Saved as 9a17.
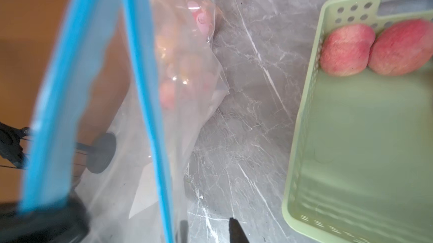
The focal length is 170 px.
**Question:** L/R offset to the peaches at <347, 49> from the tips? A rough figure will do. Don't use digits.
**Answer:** Nineteen centimetres to the right

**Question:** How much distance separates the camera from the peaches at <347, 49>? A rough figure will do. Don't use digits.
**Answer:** Twenty-three centimetres

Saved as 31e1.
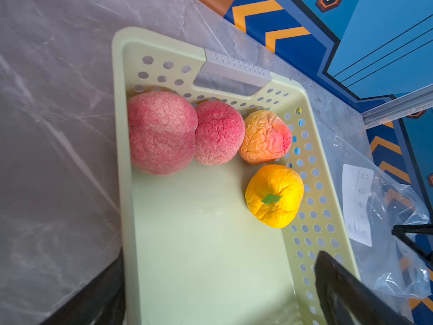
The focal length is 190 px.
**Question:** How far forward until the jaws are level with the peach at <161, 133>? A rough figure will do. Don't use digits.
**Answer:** Seven centimetres

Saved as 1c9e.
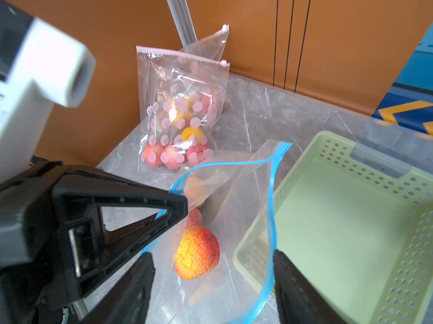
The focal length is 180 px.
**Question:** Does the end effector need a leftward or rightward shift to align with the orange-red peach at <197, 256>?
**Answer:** Left

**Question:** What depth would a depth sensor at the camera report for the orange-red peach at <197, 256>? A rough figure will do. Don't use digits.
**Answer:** Twenty-three centimetres

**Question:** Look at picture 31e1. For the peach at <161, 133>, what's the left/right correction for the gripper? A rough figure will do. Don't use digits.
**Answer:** Five centimetres to the left

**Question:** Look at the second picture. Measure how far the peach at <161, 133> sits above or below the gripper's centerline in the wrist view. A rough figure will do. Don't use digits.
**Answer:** Four centimetres up

